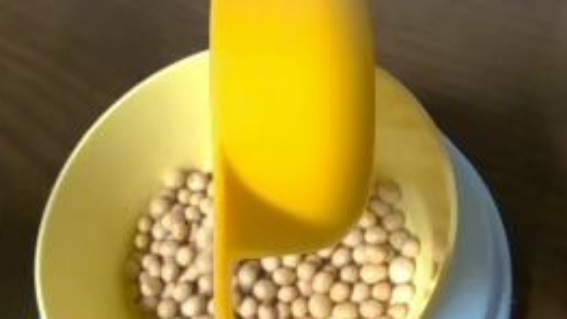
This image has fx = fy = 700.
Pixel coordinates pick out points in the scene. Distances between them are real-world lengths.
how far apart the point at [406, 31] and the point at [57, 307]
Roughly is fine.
195 millimetres.
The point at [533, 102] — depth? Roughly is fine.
281 millimetres.
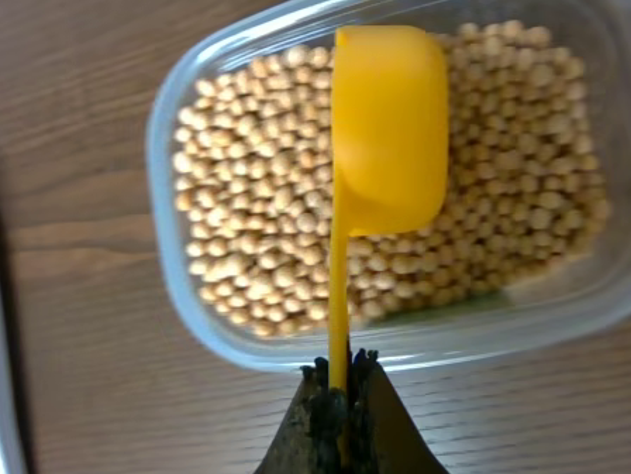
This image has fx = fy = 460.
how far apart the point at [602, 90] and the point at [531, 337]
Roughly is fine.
80 millimetres.
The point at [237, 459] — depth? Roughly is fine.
227 millimetres.
